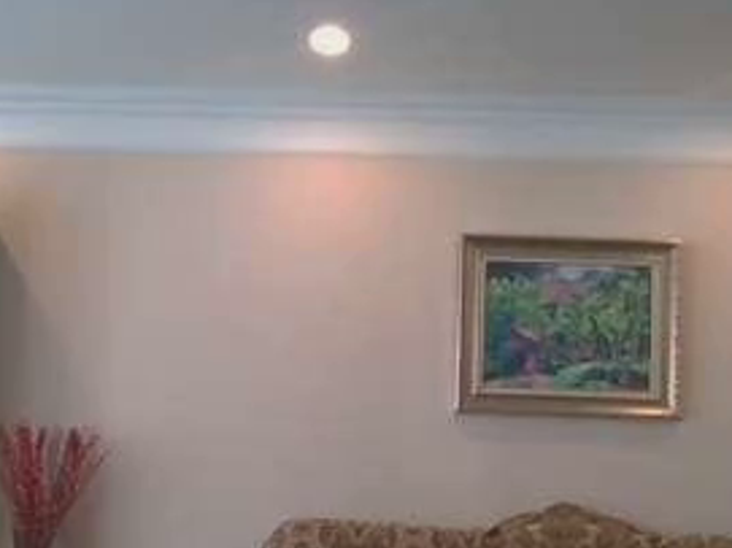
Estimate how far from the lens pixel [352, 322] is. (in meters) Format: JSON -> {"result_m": 3.748}
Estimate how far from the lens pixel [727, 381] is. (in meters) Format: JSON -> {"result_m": 3.743}
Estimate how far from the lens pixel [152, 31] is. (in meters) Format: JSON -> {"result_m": 3.420}
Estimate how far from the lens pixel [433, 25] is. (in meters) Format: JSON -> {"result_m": 3.366}
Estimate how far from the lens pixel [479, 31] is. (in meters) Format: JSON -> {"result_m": 3.404}
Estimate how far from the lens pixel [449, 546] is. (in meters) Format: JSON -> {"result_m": 3.303}
